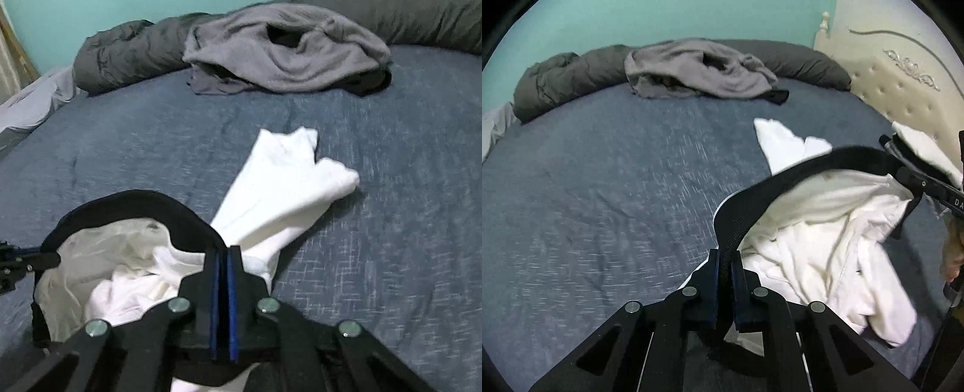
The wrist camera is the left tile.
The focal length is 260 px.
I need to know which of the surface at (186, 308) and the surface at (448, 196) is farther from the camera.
surface at (448, 196)
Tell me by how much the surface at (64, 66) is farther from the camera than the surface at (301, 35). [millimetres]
770
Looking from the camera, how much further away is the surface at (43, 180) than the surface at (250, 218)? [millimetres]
250
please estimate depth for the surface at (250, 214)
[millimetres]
266
